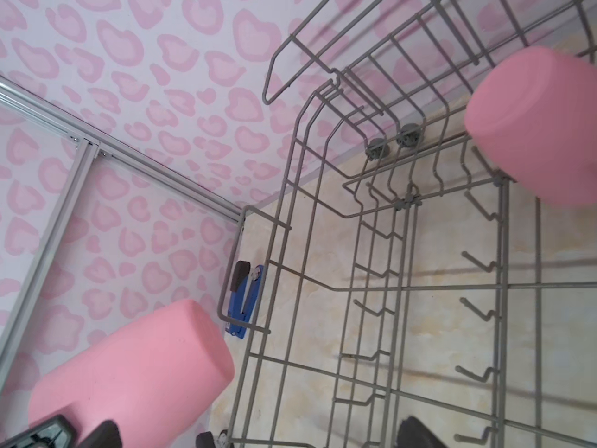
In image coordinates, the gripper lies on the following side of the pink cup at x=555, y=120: left.
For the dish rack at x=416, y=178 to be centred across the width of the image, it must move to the left.
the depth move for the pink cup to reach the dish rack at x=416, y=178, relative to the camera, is farther
